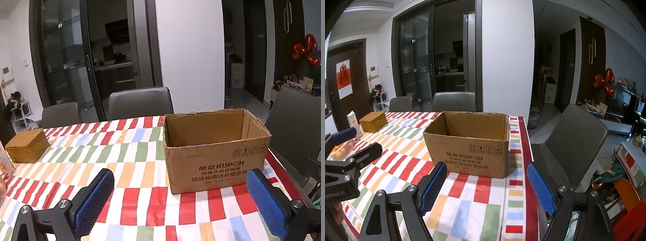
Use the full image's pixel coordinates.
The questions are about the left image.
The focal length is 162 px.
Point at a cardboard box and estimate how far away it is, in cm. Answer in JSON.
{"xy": [215, 152], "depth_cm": 30.5}
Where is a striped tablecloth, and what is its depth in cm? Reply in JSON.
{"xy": [140, 207], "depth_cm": 33.4}
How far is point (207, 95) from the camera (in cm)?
152.3
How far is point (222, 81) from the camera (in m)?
1.459
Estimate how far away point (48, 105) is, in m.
1.515
